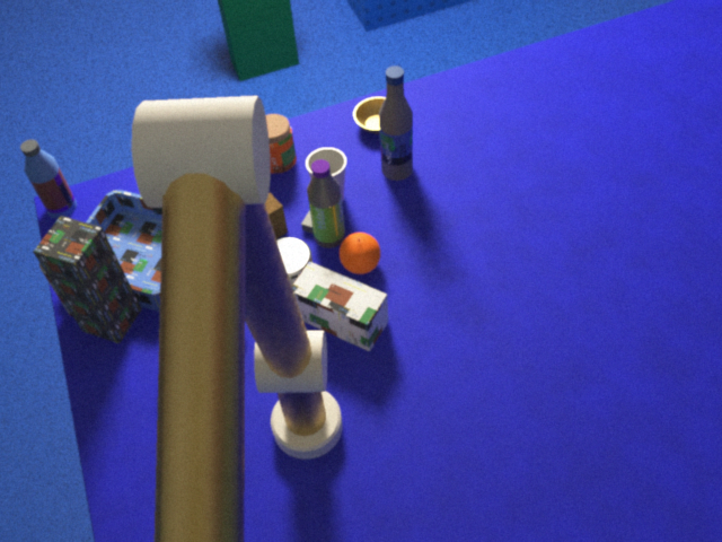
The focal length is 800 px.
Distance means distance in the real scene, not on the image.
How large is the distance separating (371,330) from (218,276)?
2.322 ft

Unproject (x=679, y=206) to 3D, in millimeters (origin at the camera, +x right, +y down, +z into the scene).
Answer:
(562, -114, 1423)

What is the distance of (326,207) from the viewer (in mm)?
1322

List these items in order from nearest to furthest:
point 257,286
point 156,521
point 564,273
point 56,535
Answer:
point 156,521, point 257,286, point 564,273, point 56,535

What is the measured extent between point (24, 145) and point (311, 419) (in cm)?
71.6

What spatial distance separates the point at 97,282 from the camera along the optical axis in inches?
47.41

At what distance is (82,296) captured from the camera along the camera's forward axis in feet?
3.987

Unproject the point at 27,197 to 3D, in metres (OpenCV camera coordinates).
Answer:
(-1.108, -0.246, 2.627)

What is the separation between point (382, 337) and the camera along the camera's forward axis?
1.294 m

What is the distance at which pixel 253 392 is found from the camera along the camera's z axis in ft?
4.088

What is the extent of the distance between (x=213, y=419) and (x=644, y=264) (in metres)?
1.007

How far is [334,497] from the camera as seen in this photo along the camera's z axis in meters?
1.139

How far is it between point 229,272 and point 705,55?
1.427 metres

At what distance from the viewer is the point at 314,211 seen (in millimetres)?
1340

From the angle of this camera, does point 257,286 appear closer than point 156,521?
No

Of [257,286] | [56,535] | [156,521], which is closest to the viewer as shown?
[156,521]

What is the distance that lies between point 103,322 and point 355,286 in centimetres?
40.8

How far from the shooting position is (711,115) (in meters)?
1.551

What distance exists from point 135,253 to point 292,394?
0.520 metres

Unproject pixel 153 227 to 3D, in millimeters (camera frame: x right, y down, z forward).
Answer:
(-380, -80, 1457)

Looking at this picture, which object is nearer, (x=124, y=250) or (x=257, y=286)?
(x=257, y=286)

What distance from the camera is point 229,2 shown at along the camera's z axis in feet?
8.697
